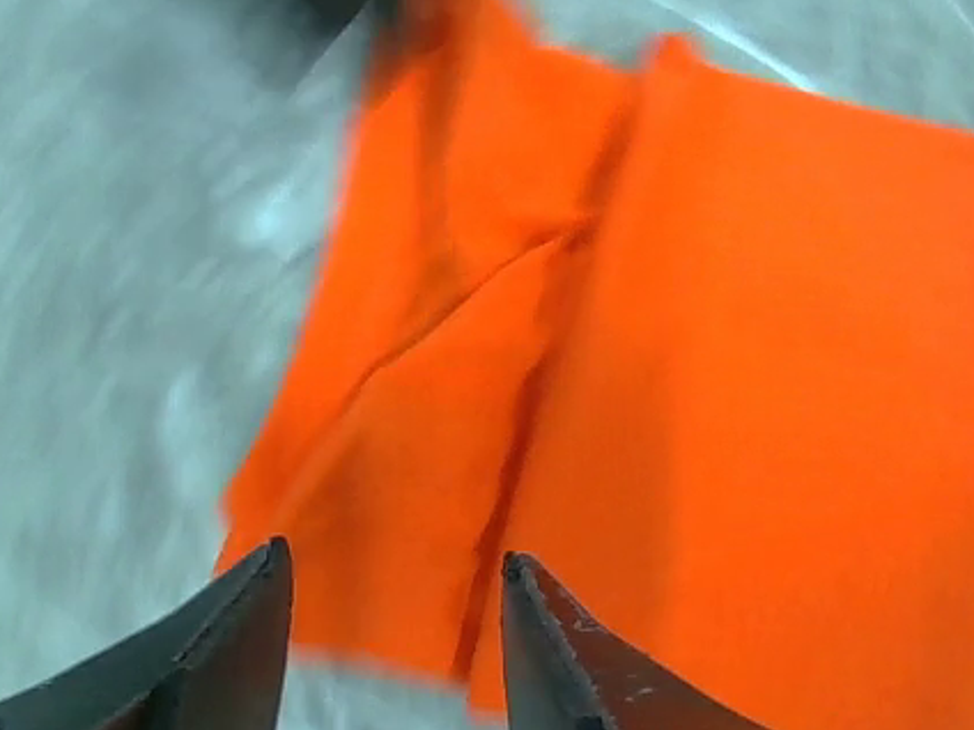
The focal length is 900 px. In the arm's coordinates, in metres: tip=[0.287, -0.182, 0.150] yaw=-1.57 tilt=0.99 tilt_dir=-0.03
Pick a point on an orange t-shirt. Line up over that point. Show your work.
Orange t-shirt: at (802, 368)
Where the gripper would land: (398, 567)
Gap right in the image ≈ 0.119 m
Gap up in the image ≈ 0.060 m
Image right, in the arm's axes = (cos(yaw), sin(yaw)) = (cos(-1.57), sin(-1.57)) = (0.001, -1.000)
Image up, in the arm's axes = (-sin(yaw), cos(yaw)) = (1.000, 0.001)
Move = gap right * image right + gap up * image up = 0.119 * (0.001, -1.000) + 0.060 * (1.000, 0.001) = (0.060, -0.119) m
New position = tip + move = (0.287, -0.182) + (0.060, -0.119) = (0.347, -0.301) m
Length of the move = sqrt(0.060^2 + (-0.119)^2) = 0.133 m
Already lined up (within 0.02 m)? 0.133 >= 0.02, so no
